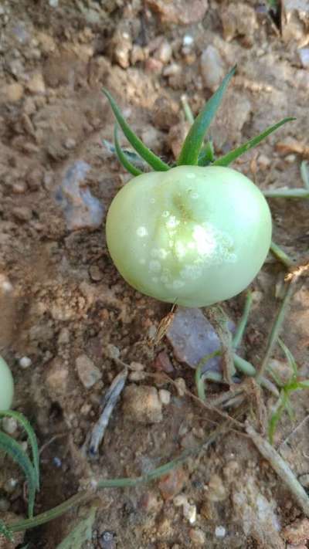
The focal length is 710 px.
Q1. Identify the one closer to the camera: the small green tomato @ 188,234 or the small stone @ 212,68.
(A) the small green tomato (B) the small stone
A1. A

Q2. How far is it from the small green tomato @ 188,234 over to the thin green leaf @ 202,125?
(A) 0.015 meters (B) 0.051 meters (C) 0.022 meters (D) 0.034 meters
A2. D

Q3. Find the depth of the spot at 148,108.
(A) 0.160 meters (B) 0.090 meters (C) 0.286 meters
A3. C

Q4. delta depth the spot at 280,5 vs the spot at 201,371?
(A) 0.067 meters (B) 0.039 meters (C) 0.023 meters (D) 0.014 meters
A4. B

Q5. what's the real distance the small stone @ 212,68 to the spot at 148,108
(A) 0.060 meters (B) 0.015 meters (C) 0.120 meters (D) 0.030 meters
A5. D

